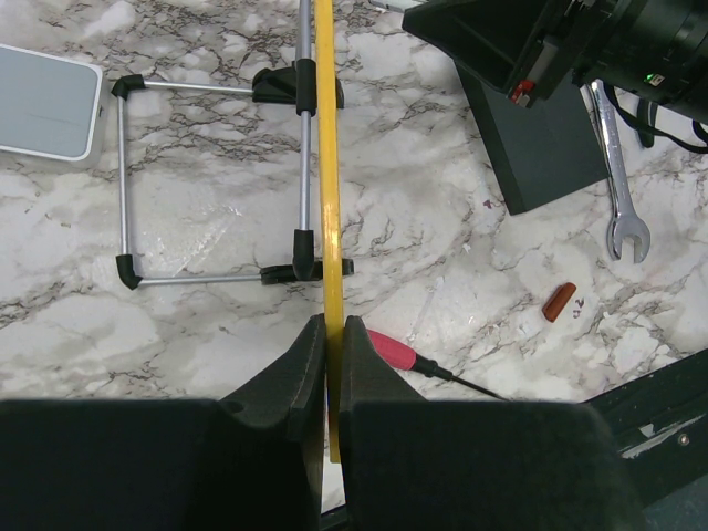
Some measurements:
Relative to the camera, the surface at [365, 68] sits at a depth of 15in.
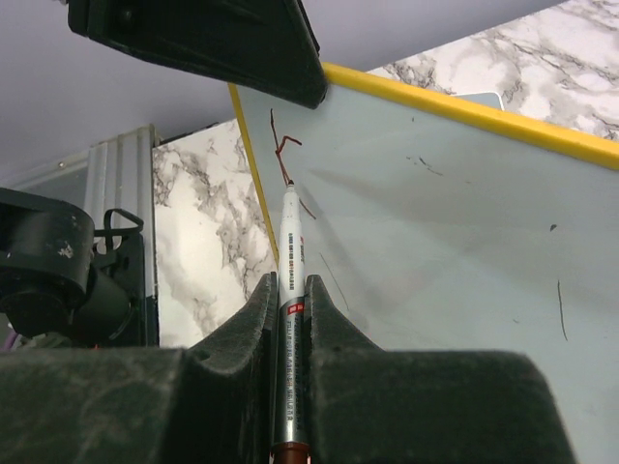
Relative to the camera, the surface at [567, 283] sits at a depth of 5in.
